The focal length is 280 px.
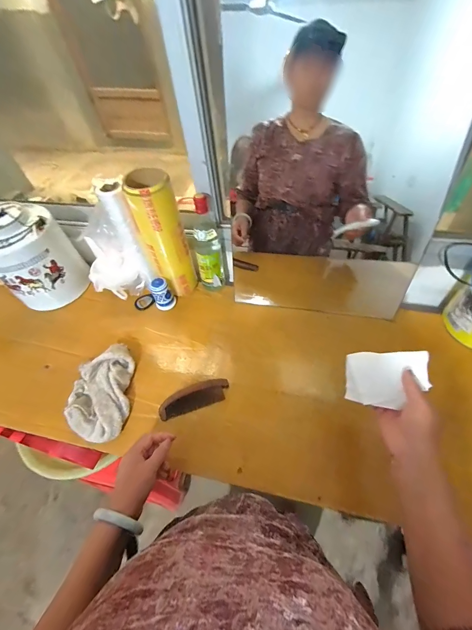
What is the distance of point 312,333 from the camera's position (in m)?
0.728

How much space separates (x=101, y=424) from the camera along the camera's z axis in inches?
22.68

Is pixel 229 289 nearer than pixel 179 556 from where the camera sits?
No

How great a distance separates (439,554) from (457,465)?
0.895 ft

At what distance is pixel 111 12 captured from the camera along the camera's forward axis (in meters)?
1.459

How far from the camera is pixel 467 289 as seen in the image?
1.930 feet

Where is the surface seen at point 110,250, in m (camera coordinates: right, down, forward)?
(-0.297, -0.155, 0.683)

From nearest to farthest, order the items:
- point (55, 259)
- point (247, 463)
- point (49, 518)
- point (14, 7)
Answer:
point (247, 463)
point (55, 259)
point (49, 518)
point (14, 7)

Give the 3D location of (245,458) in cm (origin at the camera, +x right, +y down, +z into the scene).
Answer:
(1.9, 27.3, 55.4)

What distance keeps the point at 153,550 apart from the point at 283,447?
1.036ft

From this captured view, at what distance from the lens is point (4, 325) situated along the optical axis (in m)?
0.740

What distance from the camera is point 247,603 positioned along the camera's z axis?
9.38 inches

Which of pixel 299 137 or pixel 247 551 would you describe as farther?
pixel 299 137

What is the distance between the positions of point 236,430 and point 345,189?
935 mm

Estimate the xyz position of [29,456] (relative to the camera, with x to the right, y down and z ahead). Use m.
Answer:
(-0.525, 0.358, 0.756)

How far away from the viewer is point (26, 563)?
4.154ft

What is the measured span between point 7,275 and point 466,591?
920 millimetres

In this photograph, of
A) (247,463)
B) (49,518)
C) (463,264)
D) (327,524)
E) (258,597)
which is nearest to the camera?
(258,597)

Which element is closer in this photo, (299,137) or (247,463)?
(247,463)

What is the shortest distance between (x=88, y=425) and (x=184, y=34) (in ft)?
2.241

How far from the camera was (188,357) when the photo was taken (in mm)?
705

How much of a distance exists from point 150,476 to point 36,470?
482 mm

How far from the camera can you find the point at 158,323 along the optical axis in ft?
2.457
